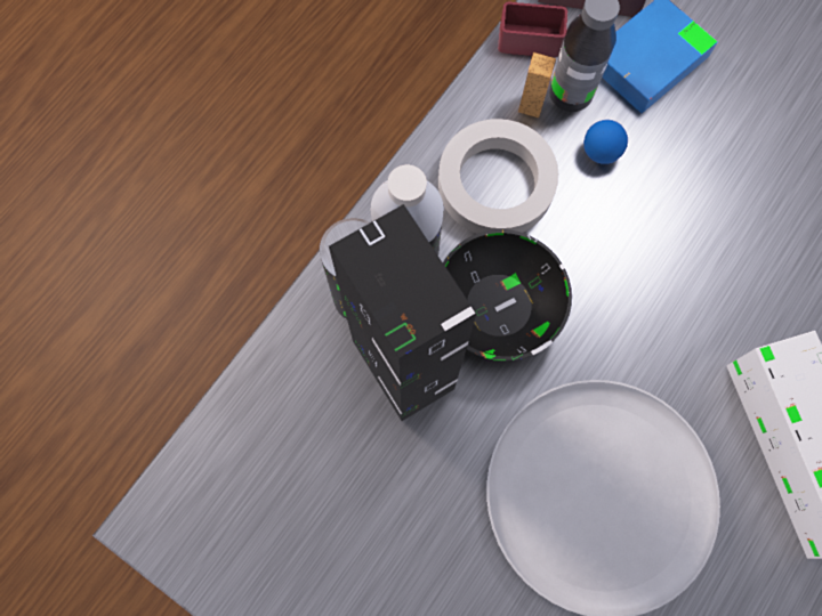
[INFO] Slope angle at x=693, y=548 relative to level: 19°
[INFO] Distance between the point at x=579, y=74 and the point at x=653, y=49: 109 mm
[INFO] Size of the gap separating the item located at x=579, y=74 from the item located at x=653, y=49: 12 mm
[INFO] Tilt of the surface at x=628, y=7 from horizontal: 90°
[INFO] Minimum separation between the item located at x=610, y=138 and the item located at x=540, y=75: 50 mm
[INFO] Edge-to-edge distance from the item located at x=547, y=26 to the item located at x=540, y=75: 47 mm
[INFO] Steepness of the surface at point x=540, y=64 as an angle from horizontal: 0°
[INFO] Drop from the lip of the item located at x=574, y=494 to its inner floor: 12 mm
